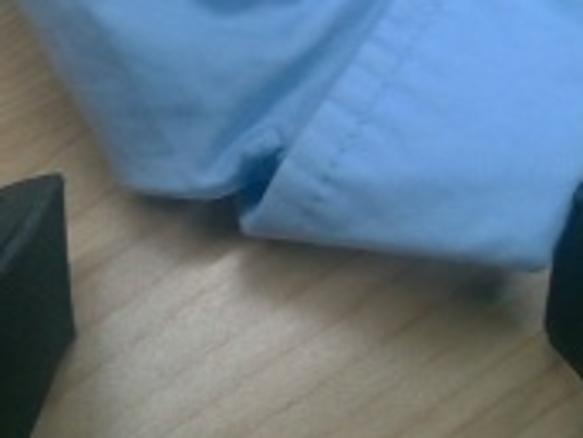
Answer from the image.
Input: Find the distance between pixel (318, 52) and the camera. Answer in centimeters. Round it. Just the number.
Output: 9
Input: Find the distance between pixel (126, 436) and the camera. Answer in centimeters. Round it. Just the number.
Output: 10
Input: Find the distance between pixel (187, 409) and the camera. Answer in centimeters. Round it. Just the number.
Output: 10
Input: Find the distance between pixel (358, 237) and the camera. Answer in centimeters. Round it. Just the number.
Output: 9
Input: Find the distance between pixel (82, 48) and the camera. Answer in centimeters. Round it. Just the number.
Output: 9
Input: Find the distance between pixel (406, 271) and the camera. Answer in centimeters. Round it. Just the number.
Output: 11
